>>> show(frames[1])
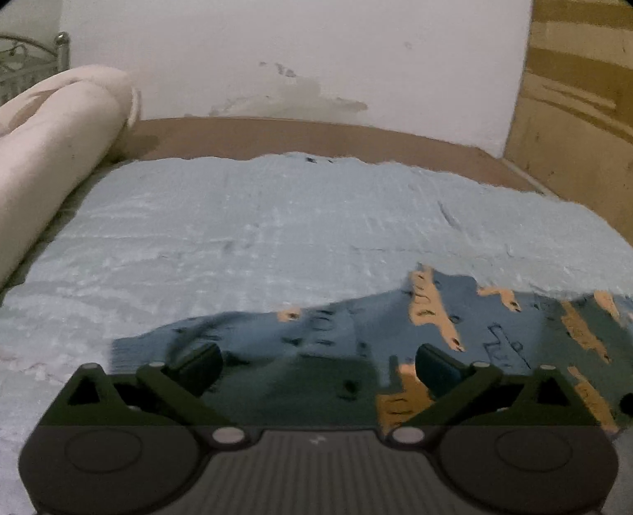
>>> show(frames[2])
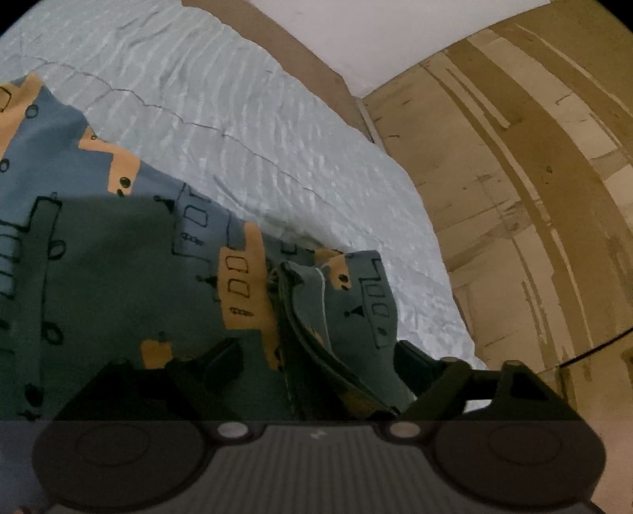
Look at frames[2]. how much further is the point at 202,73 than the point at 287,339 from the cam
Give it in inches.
2.6
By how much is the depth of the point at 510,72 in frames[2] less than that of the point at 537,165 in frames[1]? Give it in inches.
11.3
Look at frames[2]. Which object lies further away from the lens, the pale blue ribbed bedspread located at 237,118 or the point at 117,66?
pale blue ribbed bedspread located at 237,118
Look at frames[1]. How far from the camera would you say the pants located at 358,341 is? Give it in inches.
8.1
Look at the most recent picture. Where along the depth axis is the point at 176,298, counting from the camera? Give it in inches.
5.3
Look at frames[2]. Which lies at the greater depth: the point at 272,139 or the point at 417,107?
point at 417,107
